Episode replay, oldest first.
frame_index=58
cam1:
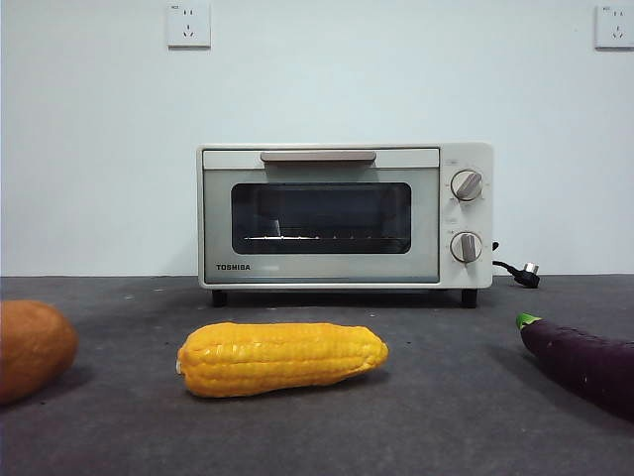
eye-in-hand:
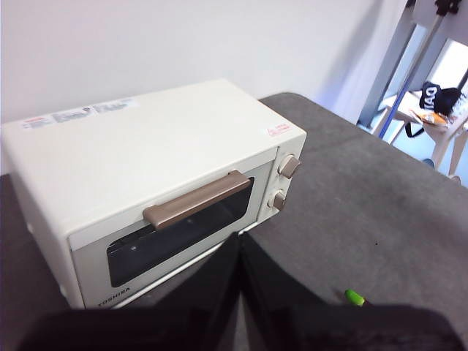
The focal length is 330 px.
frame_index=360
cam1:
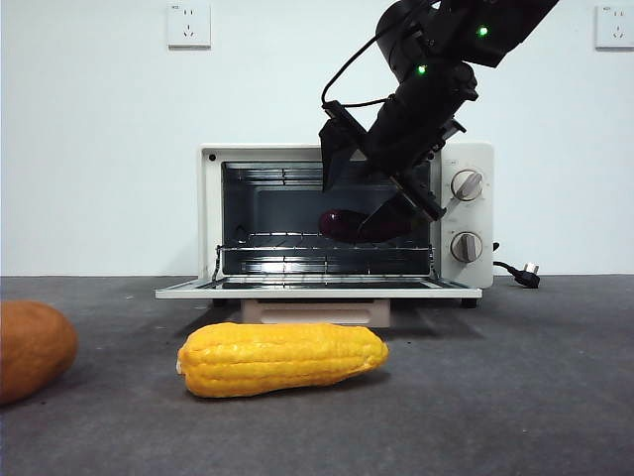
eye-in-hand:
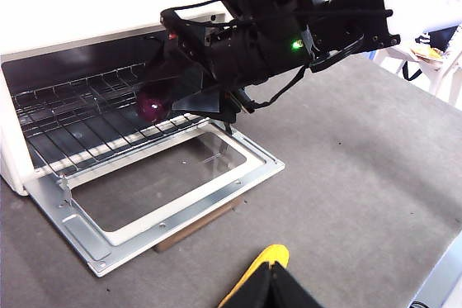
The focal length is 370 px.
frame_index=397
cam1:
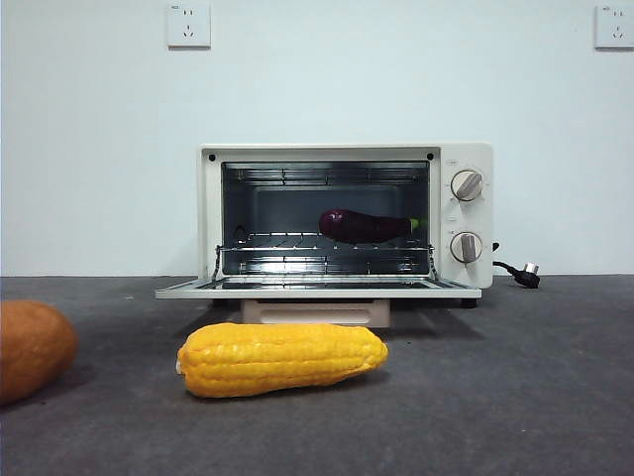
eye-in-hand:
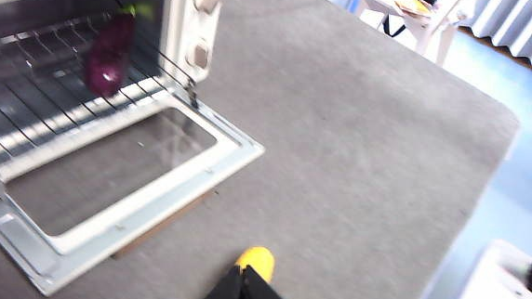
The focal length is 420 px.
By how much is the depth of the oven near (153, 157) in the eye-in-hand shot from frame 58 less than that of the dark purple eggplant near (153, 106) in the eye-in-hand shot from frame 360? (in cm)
8.5

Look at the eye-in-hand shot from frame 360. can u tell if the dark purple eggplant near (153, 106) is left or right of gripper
left

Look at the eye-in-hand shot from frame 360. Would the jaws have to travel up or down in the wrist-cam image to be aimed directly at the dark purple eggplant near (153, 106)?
up

